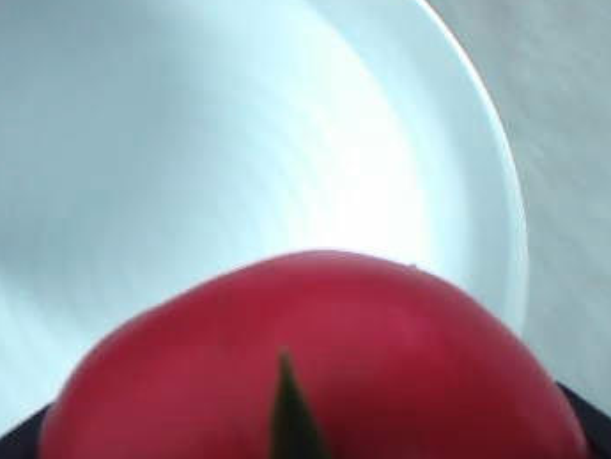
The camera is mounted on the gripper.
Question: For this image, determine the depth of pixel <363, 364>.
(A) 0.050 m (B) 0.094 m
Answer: (B)

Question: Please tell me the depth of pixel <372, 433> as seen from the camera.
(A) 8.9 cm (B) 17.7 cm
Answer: (A)

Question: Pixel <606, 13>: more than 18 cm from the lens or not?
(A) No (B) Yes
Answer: (B)

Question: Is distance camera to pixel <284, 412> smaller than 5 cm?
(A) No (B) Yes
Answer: (A)

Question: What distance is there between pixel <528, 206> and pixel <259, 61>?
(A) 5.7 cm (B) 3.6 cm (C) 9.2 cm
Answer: (C)

